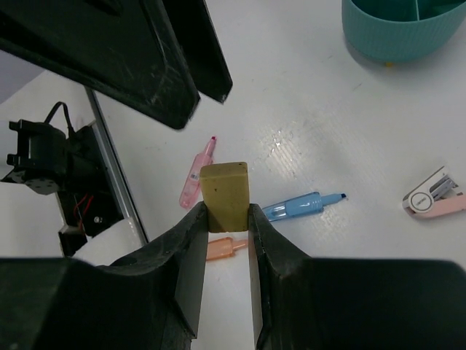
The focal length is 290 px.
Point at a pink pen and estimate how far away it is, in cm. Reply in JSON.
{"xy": [191, 189], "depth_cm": 43.0}
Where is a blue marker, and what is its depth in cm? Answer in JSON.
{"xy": [311, 203], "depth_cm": 36.8}
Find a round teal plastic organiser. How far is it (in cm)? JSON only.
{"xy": [390, 30], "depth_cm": 32.1}
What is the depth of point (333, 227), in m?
0.36
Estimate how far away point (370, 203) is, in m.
0.36
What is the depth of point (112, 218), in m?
0.46
